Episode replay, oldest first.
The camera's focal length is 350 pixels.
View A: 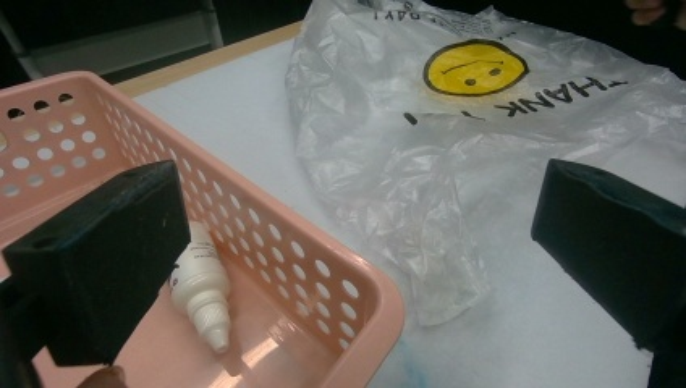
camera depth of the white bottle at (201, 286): 187 mm
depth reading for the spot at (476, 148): 326 mm
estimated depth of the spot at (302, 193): 280 mm
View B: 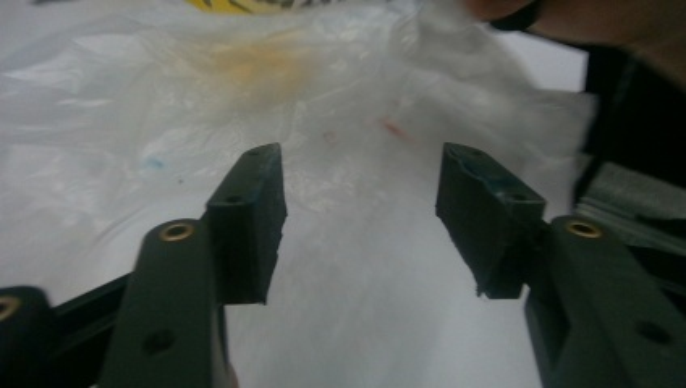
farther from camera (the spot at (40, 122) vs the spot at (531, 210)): The spot at (40, 122)
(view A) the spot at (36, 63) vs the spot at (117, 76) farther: The spot at (117, 76)
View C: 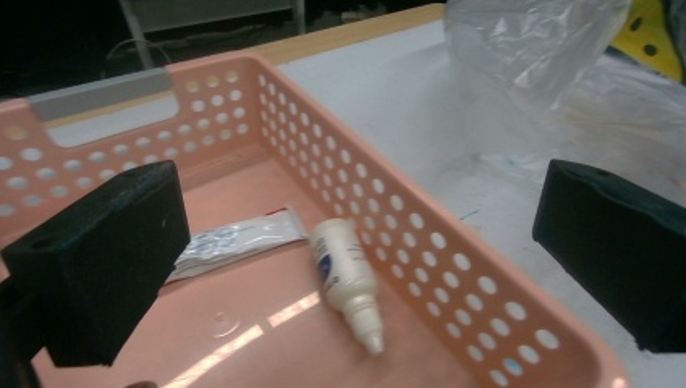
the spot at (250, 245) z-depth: 235 mm
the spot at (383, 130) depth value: 347 mm
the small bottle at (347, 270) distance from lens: 202 mm
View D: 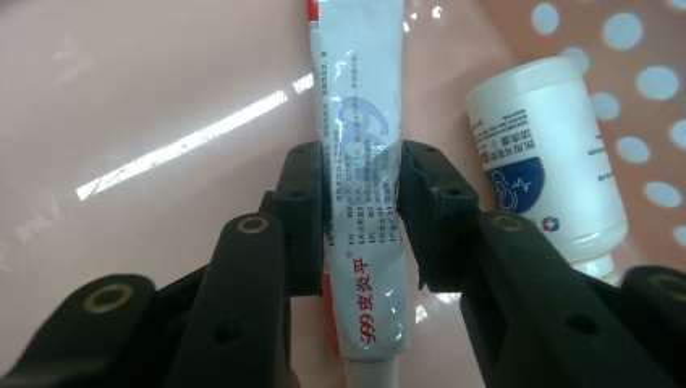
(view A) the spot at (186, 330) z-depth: 196 mm
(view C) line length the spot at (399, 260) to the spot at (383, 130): 172 mm
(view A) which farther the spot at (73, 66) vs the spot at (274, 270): The spot at (73, 66)
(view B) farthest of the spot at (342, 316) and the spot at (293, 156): The spot at (293, 156)
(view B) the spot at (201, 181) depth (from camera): 198 mm
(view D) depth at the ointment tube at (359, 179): 102 mm
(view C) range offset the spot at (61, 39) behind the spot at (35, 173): 1156 mm
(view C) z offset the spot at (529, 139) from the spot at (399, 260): 123 mm
